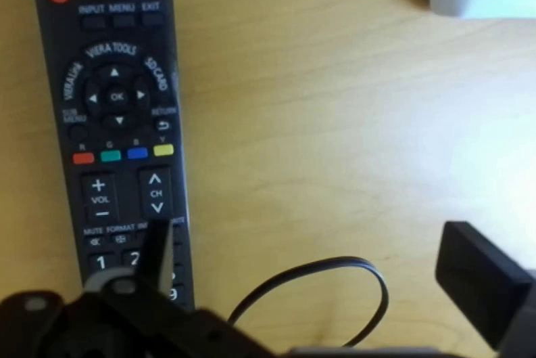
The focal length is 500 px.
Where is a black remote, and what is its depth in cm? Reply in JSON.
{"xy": [121, 137], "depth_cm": 19.6}
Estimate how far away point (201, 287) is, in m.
0.26
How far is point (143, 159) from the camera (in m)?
0.20
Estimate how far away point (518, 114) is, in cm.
25.5
